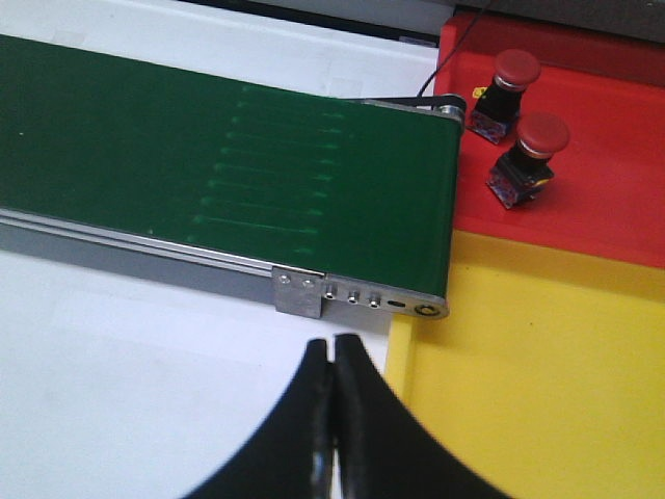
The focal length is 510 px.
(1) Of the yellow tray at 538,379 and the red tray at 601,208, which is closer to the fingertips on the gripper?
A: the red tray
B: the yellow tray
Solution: B: the yellow tray
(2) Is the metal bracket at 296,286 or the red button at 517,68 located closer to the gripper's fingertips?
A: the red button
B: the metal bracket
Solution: B: the metal bracket
